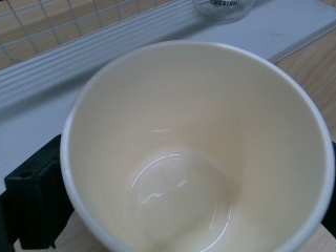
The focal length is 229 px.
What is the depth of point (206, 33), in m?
0.25
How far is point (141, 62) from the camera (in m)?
0.09
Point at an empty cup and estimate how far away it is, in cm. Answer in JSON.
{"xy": [196, 142], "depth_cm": 12.5}
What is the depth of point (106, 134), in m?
0.09
